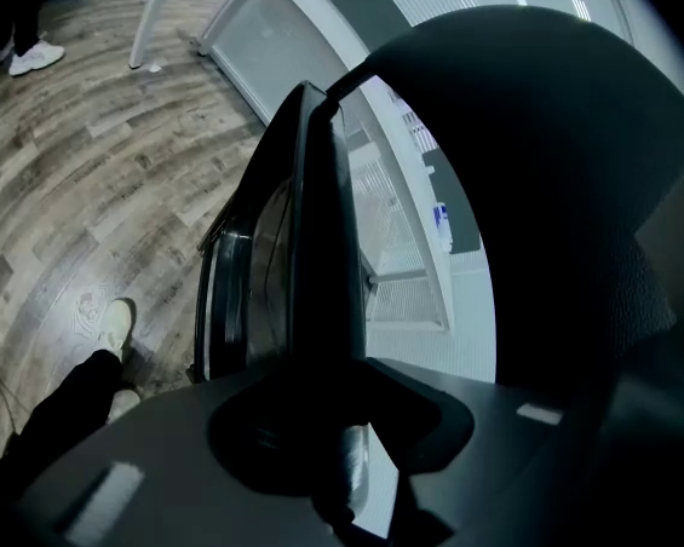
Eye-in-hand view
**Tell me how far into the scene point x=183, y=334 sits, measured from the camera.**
53.8cm

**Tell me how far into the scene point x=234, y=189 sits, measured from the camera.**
77.5cm

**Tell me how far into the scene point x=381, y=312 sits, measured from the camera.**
160.4cm

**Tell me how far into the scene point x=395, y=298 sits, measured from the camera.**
163.2cm

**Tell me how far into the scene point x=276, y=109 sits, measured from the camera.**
86.2cm

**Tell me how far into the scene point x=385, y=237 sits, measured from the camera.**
146.5cm

